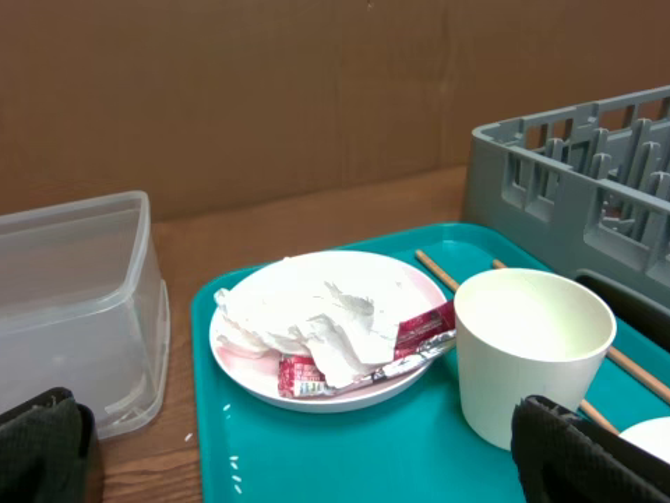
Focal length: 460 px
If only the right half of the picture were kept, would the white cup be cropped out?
no
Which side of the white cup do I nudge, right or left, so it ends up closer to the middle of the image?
right
